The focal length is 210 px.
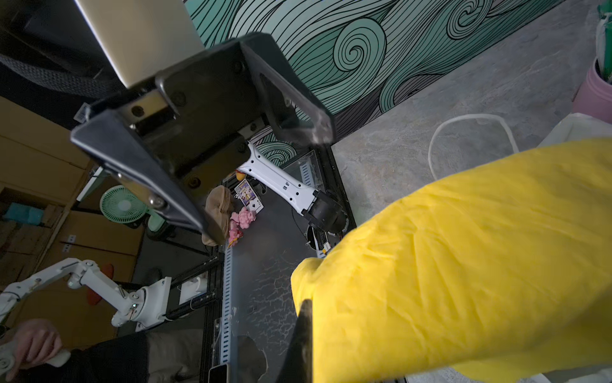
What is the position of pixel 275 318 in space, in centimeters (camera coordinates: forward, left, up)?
(57.8, 9.7, -32.2)

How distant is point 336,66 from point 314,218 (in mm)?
395

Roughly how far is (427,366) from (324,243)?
525 millimetres

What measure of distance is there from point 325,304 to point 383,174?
0.551 meters

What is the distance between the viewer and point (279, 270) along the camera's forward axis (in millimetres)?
635

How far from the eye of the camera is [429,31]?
566mm

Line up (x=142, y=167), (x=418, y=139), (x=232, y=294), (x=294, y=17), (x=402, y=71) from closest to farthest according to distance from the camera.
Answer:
(x=142, y=167) → (x=294, y=17) → (x=418, y=139) → (x=402, y=71) → (x=232, y=294)

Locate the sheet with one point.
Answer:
(463, 265)

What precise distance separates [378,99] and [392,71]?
83mm

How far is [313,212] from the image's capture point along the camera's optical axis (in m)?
0.489

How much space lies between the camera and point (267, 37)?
0.430 feet

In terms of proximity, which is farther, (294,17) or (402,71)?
(402,71)

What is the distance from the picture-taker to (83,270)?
2.307 feet

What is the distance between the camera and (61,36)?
136 mm

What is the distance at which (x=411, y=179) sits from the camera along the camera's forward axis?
1.786 feet

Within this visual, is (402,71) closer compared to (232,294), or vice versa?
(402,71)

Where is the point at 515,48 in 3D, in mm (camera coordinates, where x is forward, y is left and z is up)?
(547, -521, 335)

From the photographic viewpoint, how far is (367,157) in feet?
2.101
